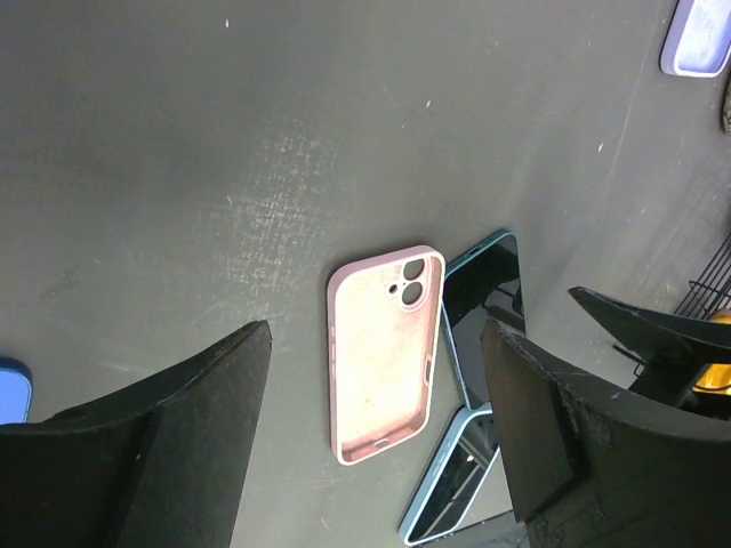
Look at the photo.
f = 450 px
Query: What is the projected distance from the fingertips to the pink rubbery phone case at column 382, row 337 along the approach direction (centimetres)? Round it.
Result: 7
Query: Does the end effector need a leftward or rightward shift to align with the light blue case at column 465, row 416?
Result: right
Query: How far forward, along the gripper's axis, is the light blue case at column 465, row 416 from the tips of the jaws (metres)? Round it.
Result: 0.07
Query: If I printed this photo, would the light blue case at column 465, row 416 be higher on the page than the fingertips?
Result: no
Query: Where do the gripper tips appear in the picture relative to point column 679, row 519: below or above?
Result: above
